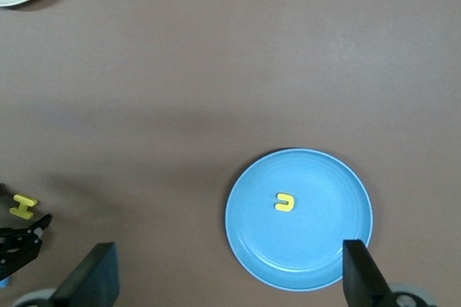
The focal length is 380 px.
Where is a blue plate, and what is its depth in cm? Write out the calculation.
Position in the image: (299, 201)
Edge pixels: (252, 275), (342, 162)
Size in the image = √((342 - 252)² + (275 - 162)²) = 144 px
Real size ≈ 19.8 cm
Distance = focal length × real size / size in the image = 380 × 19.8 / 144 = 52.2 cm
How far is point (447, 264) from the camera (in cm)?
53.2
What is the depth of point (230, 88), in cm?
53.4
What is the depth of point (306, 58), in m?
0.526
